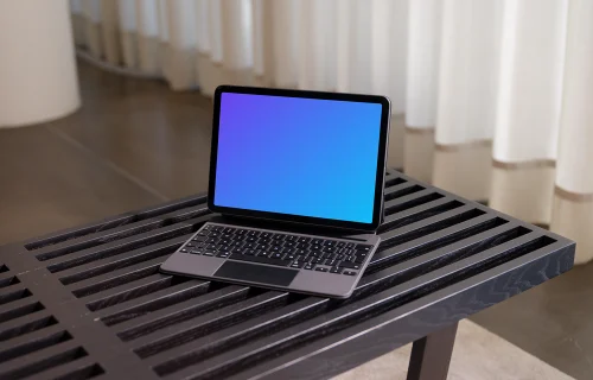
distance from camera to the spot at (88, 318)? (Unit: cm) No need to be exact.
Approximately 148 cm.
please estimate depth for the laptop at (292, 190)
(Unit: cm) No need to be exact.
Approximately 169 cm.
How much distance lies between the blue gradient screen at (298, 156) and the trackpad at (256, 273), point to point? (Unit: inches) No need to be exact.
Approximately 8 in.
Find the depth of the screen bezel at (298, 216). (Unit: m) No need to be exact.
Approximately 1.69 m.
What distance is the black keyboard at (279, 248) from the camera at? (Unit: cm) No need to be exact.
Approximately 163 cm.
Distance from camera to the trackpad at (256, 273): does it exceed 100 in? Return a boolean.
False
